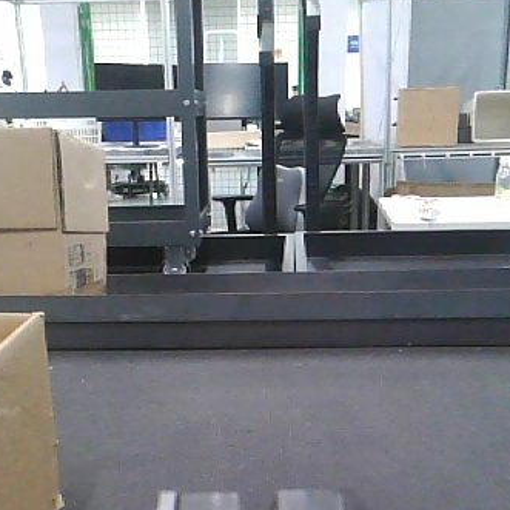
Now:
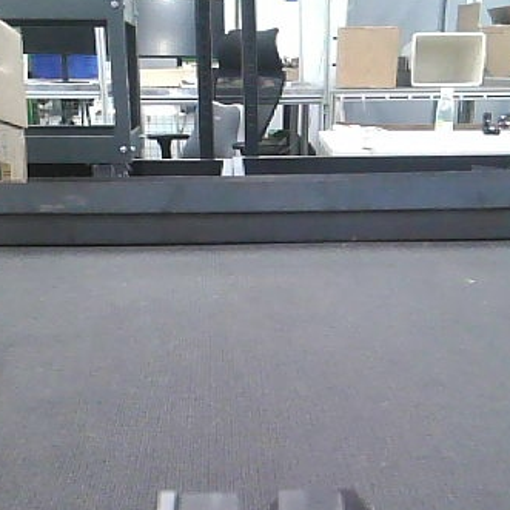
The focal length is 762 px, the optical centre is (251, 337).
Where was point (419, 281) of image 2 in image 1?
[471, 396]
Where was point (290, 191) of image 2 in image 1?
[349, 302]
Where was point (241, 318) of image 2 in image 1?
[302, 438]
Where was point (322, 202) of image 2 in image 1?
[379, 311]
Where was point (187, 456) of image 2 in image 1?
out of view
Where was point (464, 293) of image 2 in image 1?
out of view
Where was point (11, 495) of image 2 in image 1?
out of view
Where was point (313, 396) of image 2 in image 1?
out of view
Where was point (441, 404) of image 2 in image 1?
out of view
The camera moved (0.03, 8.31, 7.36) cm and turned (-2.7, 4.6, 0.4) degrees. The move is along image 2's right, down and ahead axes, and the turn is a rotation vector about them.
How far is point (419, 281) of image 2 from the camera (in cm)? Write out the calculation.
Match in image 1: (471, 396)
Lens distortion: small
Corrected for the turn = (471, 396) rotated by (2.7, -4.6, -0.4) degrees = (406, 358)
Parallax in y = 358 - 281 = 77 px
Pixels from centre = 358 - 337 = 21 px
Depth = (focal length * move down - pixels from centre * move ahead) / parallax = (762 * 8.31 - 21 * 7.36) / 77 = (6332.22 - 154.56) / 77 = 6177.66 / 77 = 80.2 cm
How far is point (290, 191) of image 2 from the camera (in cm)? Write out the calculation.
Match in image 1: (349, 302)
Lens distortion: small
Corrected for the turn = (349, 302) rotated by (2.7, -4.6, -0.4) degrees = (287, 266)
Parallax in y = 266 - 191 = 75 px
Pixels from centre = 266 - 337 = -71 px
Depth = (focal length * move down - pixels from centre * move ahead) / parallax = (762 * 8.31 - (-71) * 7.36) / 75 = (6332.22 - (-522.56)) / 75 = 6854.78 / 75 = 91.4 cm
